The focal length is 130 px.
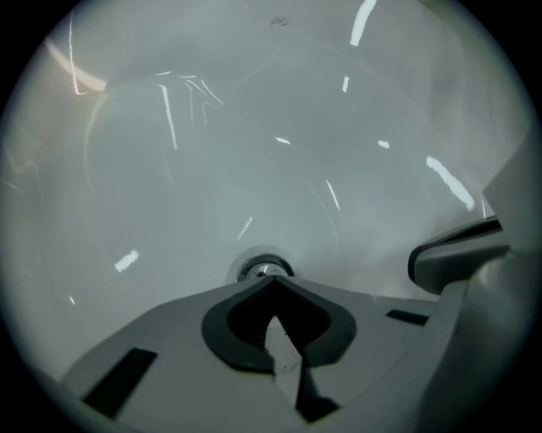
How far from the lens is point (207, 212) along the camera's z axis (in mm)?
136

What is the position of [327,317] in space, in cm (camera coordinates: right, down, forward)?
(2.7, 5.0, 4.9)

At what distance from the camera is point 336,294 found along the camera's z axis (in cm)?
6.6

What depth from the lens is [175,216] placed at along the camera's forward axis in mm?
132

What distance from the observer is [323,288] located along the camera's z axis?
7.8 centimetres

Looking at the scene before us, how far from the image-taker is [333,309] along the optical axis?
5.3 centimetres

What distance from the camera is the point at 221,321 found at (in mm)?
47

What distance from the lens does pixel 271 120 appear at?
0.160 metres

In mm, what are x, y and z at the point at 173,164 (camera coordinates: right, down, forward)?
(-125, -65, 133)

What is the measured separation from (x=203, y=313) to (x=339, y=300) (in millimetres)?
73

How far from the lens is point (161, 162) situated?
0.132m

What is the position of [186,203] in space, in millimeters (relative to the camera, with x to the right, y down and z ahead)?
(-98, -14, 133)

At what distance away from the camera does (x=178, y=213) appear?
0.132 meters
